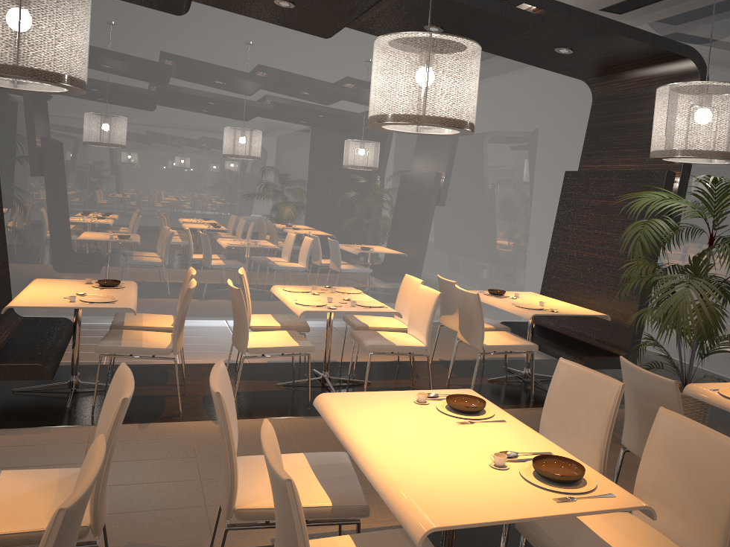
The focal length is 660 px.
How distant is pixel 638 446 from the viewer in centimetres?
328

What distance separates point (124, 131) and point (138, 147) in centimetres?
22

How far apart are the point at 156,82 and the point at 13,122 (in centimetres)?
143

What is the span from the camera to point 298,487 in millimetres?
2563

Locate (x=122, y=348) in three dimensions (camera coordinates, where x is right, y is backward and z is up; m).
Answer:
(-1.59, -4.38, -0.49)

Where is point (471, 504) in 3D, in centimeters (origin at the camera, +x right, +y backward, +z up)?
(31, -196, -67)

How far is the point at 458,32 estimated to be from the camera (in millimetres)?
5309

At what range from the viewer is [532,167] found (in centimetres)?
839

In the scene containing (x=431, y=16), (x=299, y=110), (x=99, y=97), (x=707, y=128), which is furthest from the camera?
(x=299, y=110)

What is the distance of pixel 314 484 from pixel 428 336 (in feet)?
8.59

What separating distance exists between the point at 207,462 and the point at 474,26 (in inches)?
146

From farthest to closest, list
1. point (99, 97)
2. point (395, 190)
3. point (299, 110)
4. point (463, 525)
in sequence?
point (395, 190) > point (299, 110) > point (99, 97) > point (463, 525)

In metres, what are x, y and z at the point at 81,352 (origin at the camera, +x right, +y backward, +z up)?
(-2.50, -5.88, -0.69)

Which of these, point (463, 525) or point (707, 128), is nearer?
point (463, 525)

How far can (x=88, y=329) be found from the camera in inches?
265

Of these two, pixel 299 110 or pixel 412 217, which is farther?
pixel 412 217

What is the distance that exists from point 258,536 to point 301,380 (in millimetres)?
2325

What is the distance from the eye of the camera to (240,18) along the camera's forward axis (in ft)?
22.9

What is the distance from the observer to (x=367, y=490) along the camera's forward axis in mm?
3646

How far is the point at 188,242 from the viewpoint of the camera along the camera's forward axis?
7.17 metres

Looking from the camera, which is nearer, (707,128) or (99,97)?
(707,128)

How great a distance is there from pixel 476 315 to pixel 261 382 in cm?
181

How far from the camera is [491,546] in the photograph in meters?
3.16
